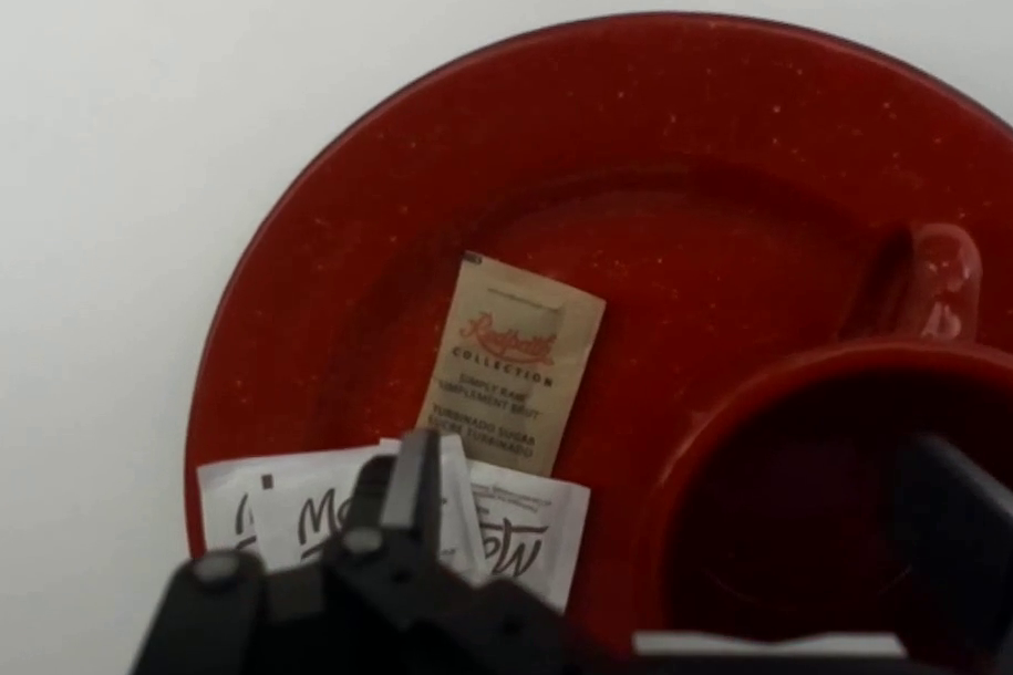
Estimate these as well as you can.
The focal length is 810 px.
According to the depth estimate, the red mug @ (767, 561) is 23cm from the camera.
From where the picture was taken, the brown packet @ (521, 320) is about 23cm away.
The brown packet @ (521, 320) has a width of 4cm.
